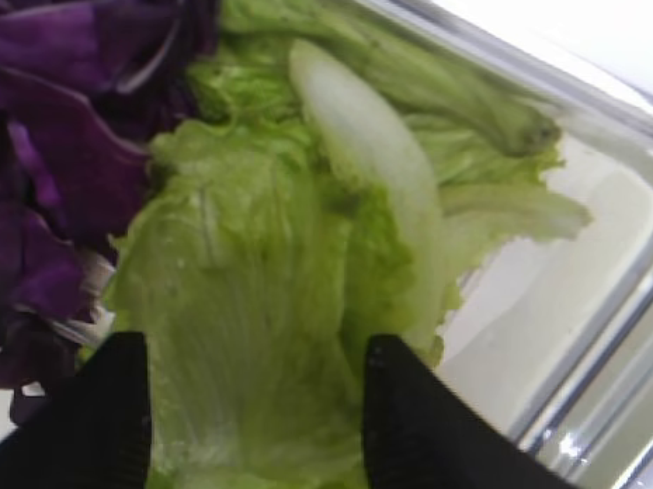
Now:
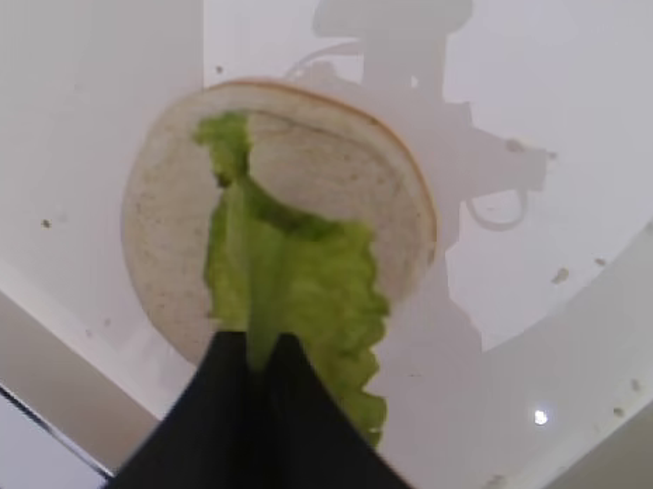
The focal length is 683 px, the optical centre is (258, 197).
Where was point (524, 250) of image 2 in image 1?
out of view
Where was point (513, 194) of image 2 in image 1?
out of view
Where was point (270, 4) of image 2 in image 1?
out of view
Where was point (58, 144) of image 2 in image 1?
out of view
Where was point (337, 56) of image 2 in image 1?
out of view
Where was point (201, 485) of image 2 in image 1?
on the gripper
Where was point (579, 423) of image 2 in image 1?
out of view
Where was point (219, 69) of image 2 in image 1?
out of view
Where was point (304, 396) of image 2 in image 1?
on the gripper
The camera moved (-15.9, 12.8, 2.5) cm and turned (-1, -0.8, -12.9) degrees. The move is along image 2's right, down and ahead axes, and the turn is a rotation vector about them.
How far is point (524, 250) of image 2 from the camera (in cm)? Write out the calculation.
Match in image 1: out of view, so can't triangulate
Depth ≈ 19.3 cm
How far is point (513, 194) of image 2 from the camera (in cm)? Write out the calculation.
Match in image 1: out of view, so can't triangulate
Depth ≈ 18.9 cm
